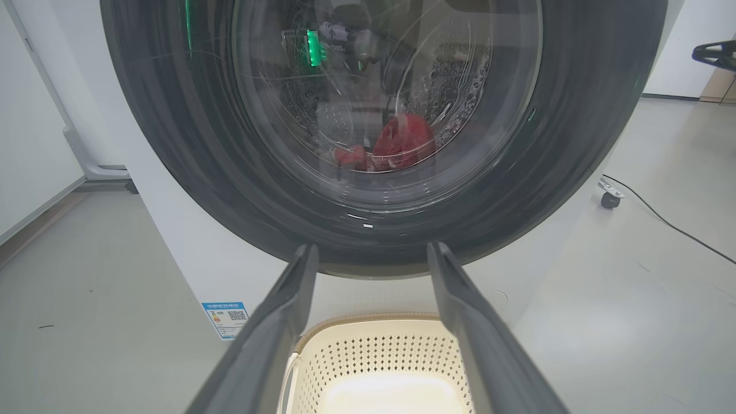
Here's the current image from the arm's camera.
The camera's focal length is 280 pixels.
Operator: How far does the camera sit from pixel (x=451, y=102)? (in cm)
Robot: About 34.5 cm
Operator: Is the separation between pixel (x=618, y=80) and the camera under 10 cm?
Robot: No
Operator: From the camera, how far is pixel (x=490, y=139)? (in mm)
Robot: About 325 mm
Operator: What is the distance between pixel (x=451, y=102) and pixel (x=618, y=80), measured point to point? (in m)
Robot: About 0.161 m
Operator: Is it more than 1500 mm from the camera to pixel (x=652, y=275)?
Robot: No
